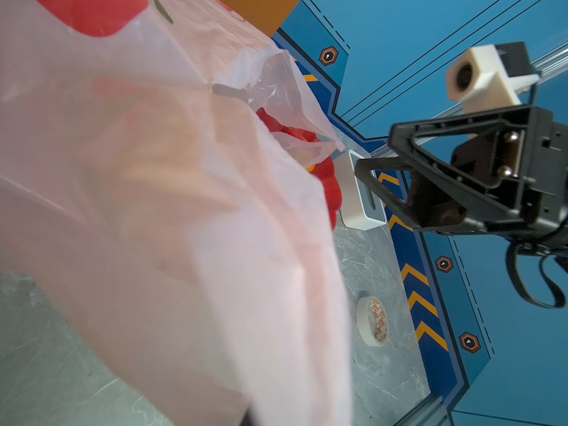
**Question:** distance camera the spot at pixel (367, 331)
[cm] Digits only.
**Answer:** 49.4

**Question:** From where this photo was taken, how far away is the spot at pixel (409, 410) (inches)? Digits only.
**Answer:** 21.3

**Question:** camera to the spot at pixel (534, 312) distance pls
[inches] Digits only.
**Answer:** 22.9

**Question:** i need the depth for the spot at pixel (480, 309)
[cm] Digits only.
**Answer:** 65.0

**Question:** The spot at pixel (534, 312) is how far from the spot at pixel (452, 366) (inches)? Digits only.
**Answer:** 9.3

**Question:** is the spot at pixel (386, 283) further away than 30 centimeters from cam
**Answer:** Yes.

